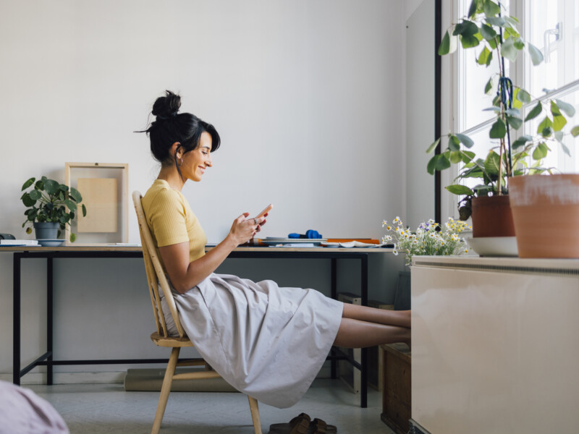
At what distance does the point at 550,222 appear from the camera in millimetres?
877

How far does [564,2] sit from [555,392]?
1442mm

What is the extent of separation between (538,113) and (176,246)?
3.67 feet

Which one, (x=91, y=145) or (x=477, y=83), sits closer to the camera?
(x=477, y=83)

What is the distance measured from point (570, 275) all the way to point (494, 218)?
0.39 metres

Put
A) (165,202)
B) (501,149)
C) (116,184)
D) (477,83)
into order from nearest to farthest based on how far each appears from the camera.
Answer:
(501,149) → (165,202) → (477,83) → (116,184)

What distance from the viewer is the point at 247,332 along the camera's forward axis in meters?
1.69

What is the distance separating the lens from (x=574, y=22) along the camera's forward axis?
164cm

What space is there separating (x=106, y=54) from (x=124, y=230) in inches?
39.8

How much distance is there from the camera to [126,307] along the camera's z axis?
9.35ft

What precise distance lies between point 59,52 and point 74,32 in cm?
14

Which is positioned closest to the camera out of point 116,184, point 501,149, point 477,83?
point 501,149

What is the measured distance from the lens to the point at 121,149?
2.87 meters

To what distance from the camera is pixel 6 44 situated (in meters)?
2.84

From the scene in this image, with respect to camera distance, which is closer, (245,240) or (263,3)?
(245,240)

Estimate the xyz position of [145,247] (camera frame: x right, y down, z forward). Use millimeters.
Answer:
(-486, 104, 1720)

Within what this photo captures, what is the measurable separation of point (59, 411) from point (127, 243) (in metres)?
0.89

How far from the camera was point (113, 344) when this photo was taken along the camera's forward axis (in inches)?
112

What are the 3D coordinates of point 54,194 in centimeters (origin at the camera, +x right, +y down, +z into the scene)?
(-121, -12, 262)

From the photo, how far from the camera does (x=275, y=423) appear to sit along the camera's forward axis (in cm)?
203

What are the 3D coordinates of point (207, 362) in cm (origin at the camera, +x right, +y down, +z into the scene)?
(-28, 49, 170)

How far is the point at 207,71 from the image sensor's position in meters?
2.94

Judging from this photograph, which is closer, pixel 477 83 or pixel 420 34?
pixel 477 83
